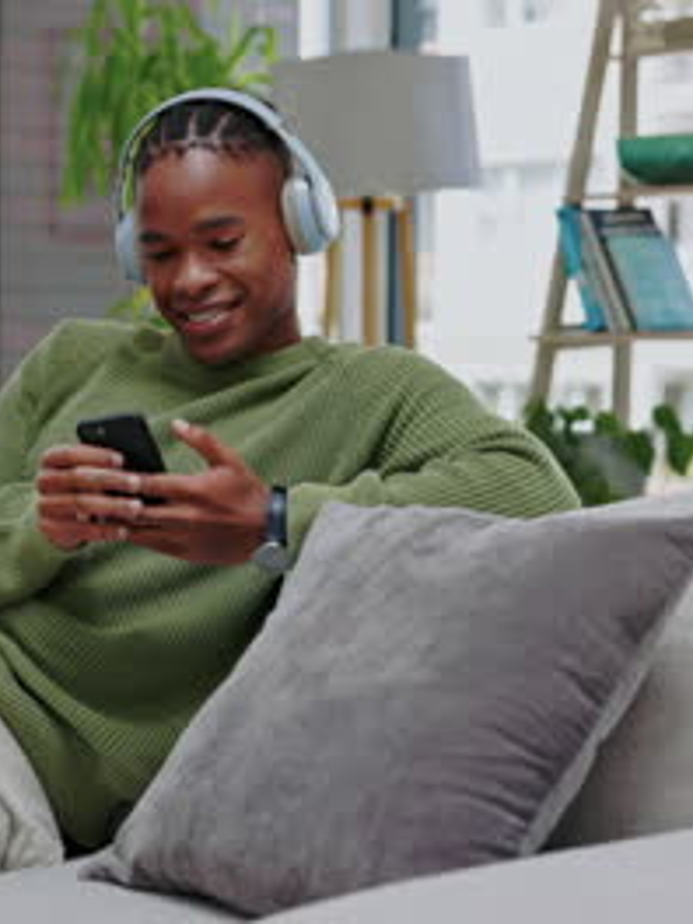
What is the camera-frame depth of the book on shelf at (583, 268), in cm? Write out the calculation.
Edge pixels: (565, 204), (593, 331)
Real span across the line of sight ≈ 28.4 cm
Span in the image = √((593 - 565)² + (331 - 204)²) = 130 px
Focal length ≈ 2260 px
Depth = focal length · real span / span in the image = 2260 · 28.4 / 130 = 493.7 cm
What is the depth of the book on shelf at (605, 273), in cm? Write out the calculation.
Edge pixels: (583, 208), (623, 333)
Real span across the line of sight ≈ 28.3 cm
Span in the image = √((623 - 583)² + (333 - 208)²) = 131 px
Depth = focal length · real span / span in the image = 2260 · 28.3 / 131 = 488.2 cm
